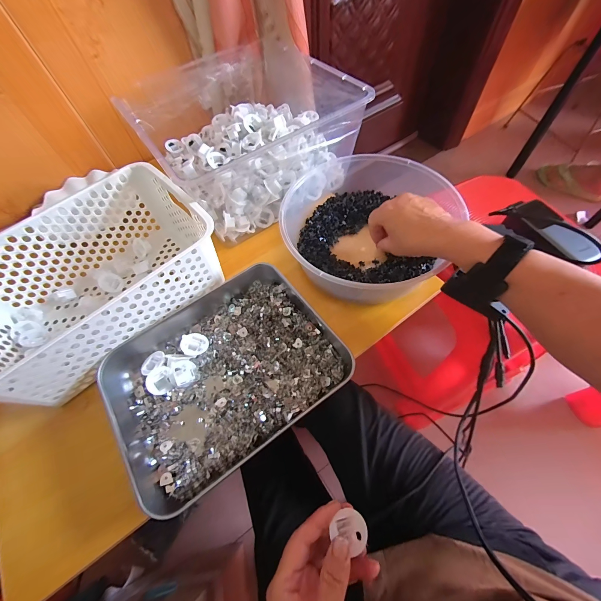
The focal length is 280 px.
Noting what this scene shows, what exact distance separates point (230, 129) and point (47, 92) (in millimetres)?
305

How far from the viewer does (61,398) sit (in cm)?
33.2

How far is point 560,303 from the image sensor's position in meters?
0.230

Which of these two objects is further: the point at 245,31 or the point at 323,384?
the point at 245,31

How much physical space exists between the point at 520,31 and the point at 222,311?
1761 mm

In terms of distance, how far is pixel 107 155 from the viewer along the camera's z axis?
56.6 centimetres

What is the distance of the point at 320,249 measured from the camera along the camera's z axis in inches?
16.87

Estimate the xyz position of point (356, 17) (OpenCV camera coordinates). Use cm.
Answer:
(16.6, -84.6, 86.2)

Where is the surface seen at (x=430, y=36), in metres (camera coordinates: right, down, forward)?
(0.510, -1.033, 1.133)

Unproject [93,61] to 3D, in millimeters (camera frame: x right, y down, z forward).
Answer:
(-338, -389, 465)

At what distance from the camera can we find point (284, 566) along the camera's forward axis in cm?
22.6

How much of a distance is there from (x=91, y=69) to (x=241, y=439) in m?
0.626

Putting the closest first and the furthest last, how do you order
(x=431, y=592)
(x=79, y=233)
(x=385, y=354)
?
(x=431, y=592) < (x=79, y=233) < (x=385, y=354)

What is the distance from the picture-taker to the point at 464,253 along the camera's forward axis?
0.920 ft

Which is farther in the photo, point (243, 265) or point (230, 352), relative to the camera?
point (243, 265)

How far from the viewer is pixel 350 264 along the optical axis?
42.7cm

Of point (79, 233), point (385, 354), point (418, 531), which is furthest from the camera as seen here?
point (385, 354)

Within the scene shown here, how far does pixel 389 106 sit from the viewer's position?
1.186 metres

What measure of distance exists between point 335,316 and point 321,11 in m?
0.896

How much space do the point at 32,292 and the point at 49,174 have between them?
0.269 m

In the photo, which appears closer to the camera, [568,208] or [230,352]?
[230,352]

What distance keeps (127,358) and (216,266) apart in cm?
16.4

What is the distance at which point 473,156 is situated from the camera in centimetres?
139.0
